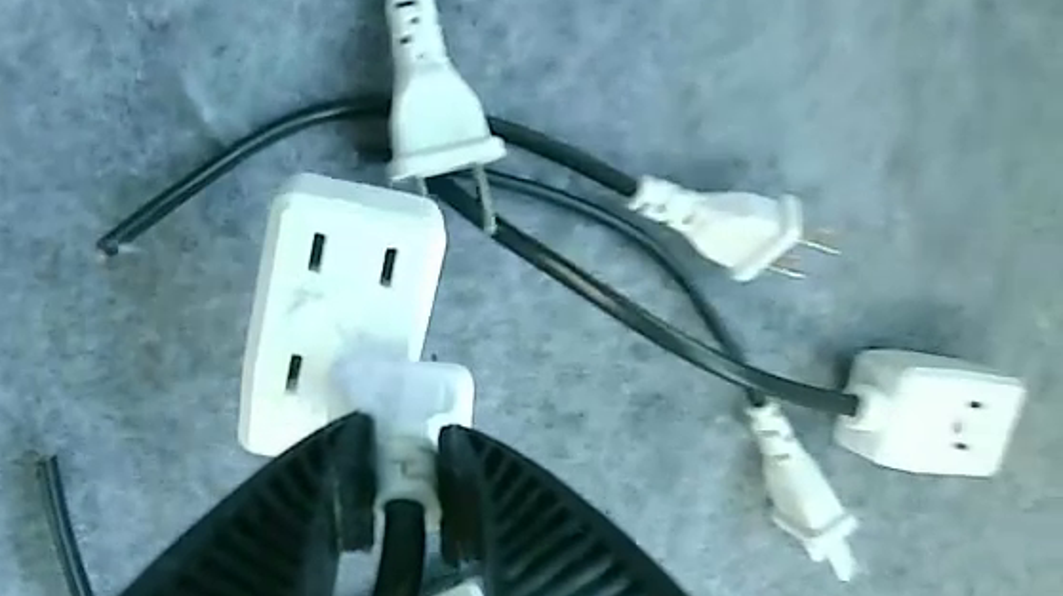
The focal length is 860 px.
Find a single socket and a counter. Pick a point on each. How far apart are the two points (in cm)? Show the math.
Single socket: pixel (938, 416), depth ≈ 22.8 cm
Counter: pixel (37, 40), depth ≈ 15.9 cm
Difference across the image ≈ 21.8 cm
Depth difference = 22.8 − 15.9 = 6.9 cm
Distance = √(difference across the image² + depth difference²) = √(21.8² + 6.9²) = 22.9 cm
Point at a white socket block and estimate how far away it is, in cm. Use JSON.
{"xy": [330, 313], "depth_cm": 14.5}
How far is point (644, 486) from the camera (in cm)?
22.3
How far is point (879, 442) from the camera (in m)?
0.223
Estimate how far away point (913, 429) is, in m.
0.225
